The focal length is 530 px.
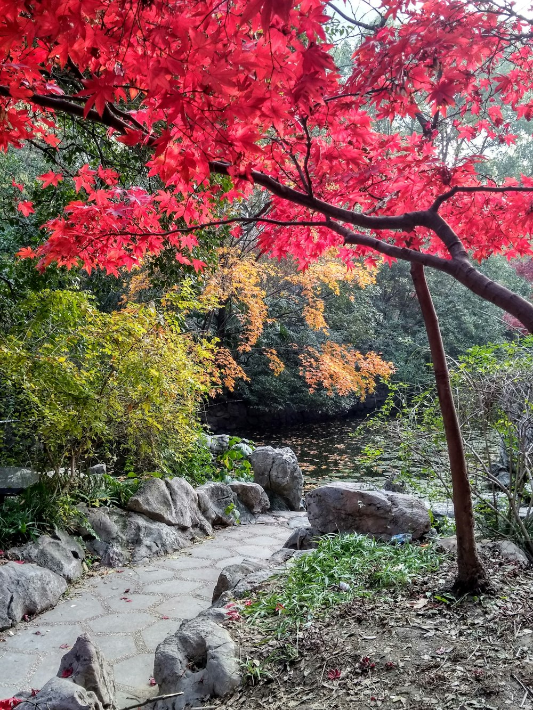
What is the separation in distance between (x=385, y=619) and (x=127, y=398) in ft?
11.3

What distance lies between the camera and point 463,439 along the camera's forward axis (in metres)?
3.90

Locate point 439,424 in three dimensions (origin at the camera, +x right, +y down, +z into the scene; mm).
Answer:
(1305, 523, 3980)

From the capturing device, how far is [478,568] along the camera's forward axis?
2.78 meters

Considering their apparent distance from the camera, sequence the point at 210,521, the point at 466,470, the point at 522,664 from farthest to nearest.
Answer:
the point at 210,521, the point at 466,470, the point at 522,664

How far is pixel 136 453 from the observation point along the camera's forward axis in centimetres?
615

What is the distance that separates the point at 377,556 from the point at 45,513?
2.98 meters

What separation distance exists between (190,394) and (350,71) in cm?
433

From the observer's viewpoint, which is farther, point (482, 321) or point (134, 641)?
point (482, 321)

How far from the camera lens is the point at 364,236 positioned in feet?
7.14

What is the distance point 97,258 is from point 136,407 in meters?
2.45

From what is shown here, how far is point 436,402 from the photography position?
4184 millimetres

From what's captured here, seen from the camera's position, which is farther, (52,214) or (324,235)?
(52,214)

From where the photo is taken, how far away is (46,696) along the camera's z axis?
7.16 ft

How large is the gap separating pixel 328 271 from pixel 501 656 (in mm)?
8832

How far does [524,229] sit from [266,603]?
253cm

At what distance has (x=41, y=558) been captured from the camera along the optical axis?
4.34 metres

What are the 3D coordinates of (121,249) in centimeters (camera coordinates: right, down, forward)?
(-92, -68, 337)

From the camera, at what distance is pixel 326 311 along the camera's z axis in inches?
616

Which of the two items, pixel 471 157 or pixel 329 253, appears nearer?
pixel 471 157

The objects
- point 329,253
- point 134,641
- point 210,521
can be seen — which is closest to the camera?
point 134,641

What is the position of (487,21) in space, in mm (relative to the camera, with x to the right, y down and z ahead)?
(978, -1473, 2330)

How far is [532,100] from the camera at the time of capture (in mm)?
3053
